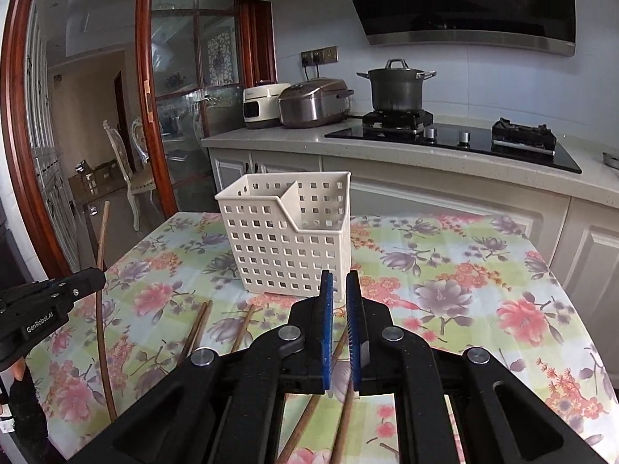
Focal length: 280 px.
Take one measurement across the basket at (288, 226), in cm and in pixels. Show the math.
Actual size: about 16.1 cm
Edge pixels: (282, 173), (283, 293)
Apparent size = sqrt((283 - 282)^2 + (293 - 173)^2) = 120 px
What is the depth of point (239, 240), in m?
0.326
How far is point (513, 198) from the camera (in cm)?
57.1
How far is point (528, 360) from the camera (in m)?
0.217
